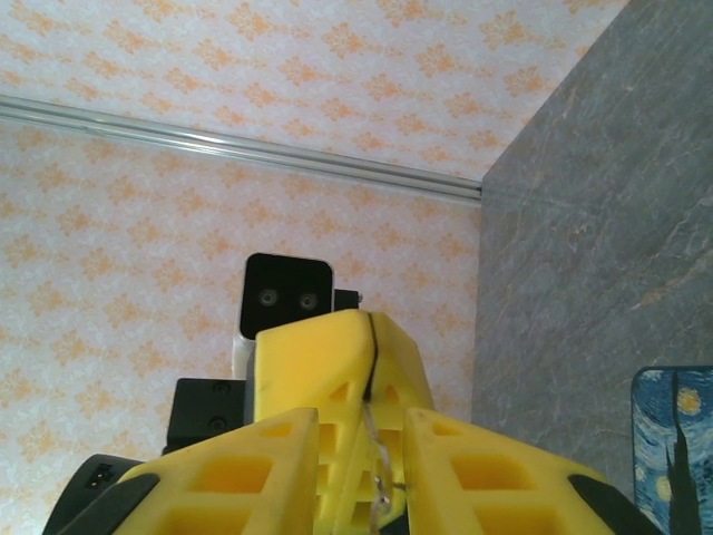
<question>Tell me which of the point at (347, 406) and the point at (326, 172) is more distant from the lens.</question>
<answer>The point at (326, 172).</answer>
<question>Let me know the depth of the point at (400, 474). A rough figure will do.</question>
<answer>11cm, roughly.</answer>
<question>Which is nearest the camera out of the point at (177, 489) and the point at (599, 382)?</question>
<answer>the point at (177, 489)</answer>
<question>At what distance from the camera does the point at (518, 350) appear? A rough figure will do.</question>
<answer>Somewhere near 55cm.</answer>
